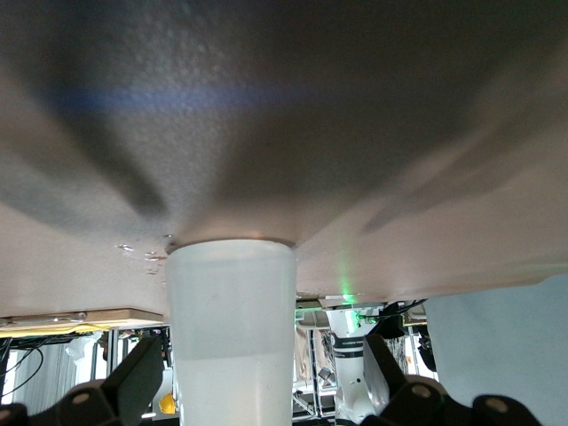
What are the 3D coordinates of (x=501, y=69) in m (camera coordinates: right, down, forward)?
(0.039, -0.026, 0.062)

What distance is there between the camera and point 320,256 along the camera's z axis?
0.228 metres

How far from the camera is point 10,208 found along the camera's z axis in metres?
0.104

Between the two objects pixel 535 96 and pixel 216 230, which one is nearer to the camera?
pixel 535 96

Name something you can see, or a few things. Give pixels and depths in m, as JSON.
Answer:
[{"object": "bottle", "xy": [232, 328], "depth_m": 0.160}]

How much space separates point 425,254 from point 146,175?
22.1 cm

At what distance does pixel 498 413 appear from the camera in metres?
0.092

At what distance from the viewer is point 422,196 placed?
0.411ft

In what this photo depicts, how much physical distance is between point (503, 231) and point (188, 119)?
0.651ft

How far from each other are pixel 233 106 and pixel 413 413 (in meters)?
0.093

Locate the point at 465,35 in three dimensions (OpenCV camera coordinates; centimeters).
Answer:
(2.8, -2.8, 5.4)

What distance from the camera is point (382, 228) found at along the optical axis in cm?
16.8

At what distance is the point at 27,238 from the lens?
13.7 centimetres

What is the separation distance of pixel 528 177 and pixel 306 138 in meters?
0.085

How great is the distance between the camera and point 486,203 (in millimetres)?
141

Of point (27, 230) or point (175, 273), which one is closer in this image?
point (27, 230)

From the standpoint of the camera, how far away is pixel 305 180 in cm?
10.3

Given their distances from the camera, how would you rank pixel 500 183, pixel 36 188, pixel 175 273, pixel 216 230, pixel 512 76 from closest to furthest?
pixel 512 76 < pixel 36 188 < pixel 500 183 < pixel 216 230 < pixel 175 273
